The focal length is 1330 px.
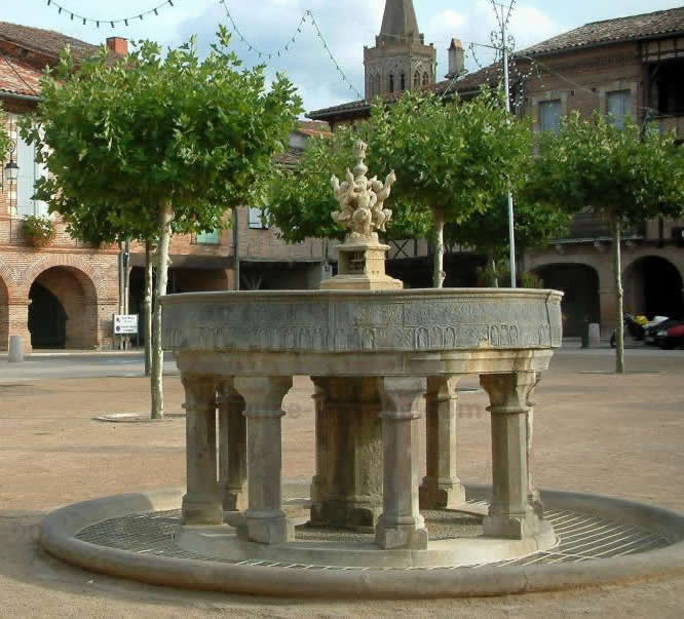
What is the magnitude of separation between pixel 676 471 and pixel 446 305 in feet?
19.4

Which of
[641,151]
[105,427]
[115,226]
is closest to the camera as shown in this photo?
[105,427]

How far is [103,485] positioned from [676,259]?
3991cm

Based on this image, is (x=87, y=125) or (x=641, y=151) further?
(x=641, y=151)

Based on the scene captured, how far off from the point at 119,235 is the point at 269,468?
1995cm

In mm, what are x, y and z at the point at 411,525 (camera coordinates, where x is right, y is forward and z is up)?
(402, 7723, -1250)

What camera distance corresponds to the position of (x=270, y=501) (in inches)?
314

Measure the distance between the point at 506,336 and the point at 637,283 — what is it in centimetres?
4515

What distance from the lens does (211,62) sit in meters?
18.4

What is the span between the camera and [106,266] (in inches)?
1832

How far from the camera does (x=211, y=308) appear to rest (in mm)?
8078

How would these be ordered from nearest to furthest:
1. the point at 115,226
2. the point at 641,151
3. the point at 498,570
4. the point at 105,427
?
the point at 498,570 < the point at 105,427 < the point at 115,226 < the point at 641,151

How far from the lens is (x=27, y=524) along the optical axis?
9.85 meters

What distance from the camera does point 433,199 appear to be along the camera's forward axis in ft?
79.5

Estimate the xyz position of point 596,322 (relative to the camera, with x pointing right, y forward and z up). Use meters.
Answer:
(10.14, 53.16, -0.53)

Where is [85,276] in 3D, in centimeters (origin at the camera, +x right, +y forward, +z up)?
(-888, 4616, 114)

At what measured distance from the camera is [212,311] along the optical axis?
806 cm

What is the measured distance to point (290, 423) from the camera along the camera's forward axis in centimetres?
1809

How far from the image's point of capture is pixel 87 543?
8.25 meters

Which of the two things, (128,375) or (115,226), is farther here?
(128,375)

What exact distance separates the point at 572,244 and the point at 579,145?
73.5 feet

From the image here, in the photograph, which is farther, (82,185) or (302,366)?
(82,185)

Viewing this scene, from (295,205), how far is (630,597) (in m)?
24.4
